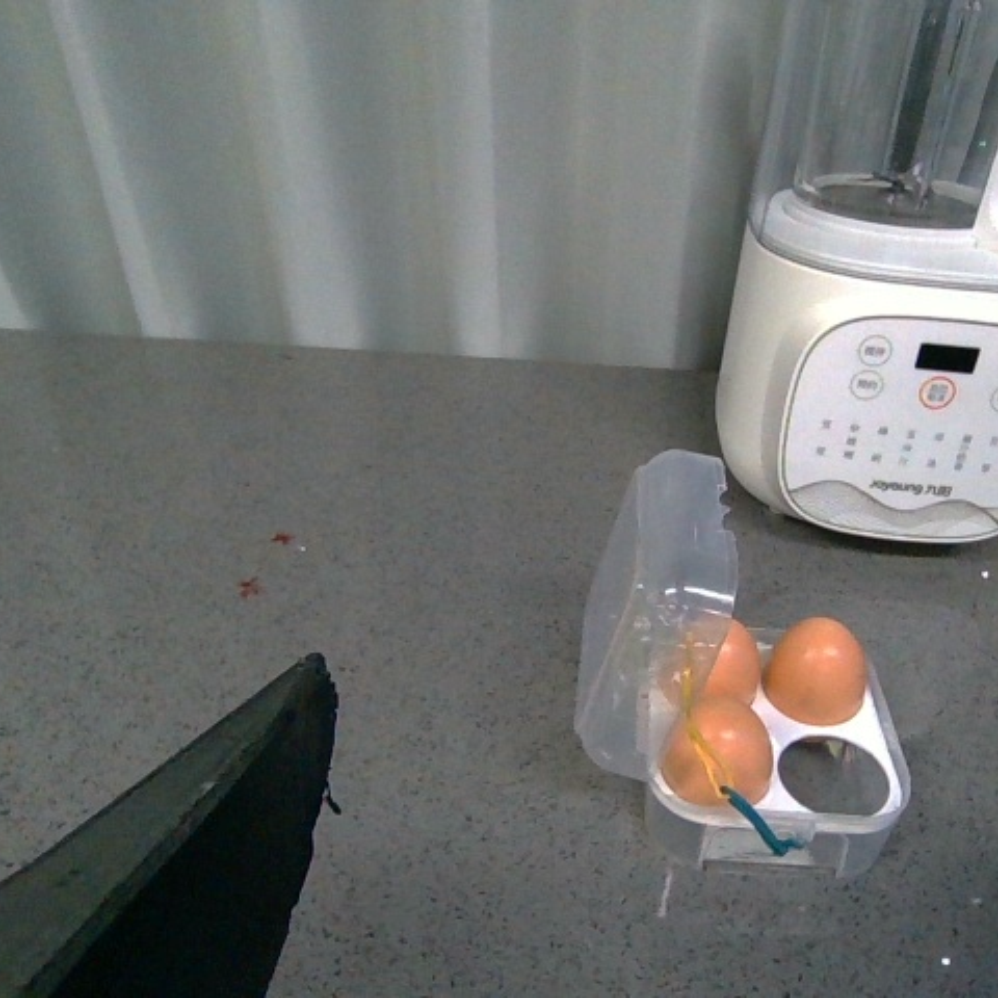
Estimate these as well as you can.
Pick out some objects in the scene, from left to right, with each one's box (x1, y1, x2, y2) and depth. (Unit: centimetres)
- clear plastic egg carton: [576, 451, 911, 877], 24.1 cm
- brown egg: [661, 697, 773, 807], 30.1 cm
- brown egg: [703, 620, 761, 705], 34.5 cm
- brown egg: [763, 618, 867, 726], 34.0 cm

